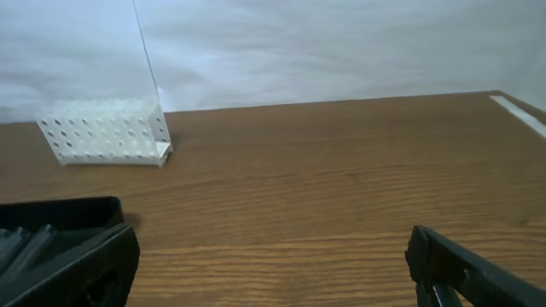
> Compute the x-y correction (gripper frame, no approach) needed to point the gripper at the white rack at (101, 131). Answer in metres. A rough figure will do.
left 0.27 metres, down 0.10 metres
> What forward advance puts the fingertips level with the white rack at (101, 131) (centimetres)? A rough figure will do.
32 centimetres
